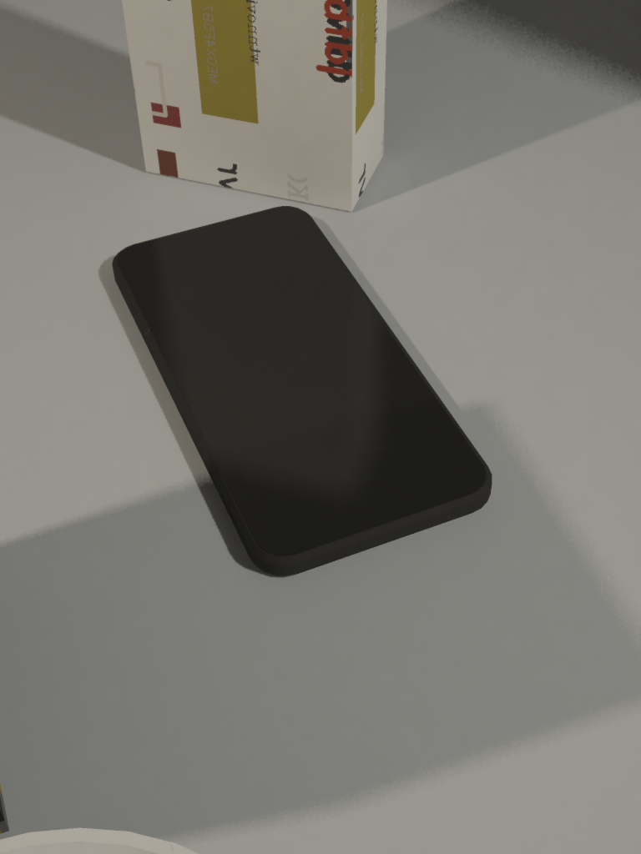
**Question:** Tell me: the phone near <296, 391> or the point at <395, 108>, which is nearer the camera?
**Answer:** phone near <296, 391>

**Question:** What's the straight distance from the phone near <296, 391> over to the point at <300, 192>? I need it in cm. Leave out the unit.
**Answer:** 11.1

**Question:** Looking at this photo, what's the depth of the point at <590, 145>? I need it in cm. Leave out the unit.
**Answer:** 48.3

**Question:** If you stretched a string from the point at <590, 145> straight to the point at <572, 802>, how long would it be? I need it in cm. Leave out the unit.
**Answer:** 28.5

